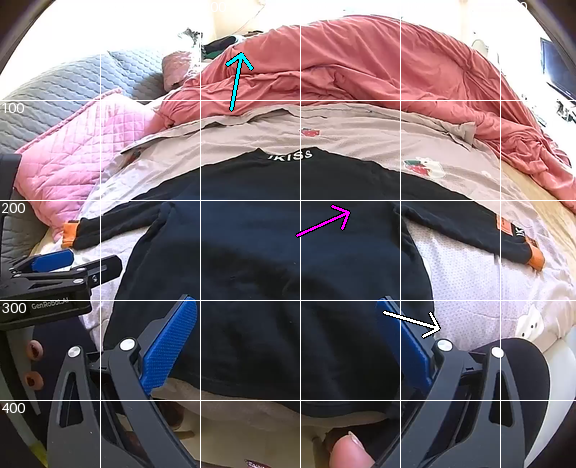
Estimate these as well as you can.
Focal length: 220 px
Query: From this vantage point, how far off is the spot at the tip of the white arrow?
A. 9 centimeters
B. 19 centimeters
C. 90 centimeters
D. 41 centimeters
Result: B.
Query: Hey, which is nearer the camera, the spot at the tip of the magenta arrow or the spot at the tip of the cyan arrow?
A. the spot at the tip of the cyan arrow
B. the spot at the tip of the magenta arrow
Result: B.
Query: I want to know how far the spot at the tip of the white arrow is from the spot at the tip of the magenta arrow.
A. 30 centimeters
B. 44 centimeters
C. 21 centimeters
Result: C.
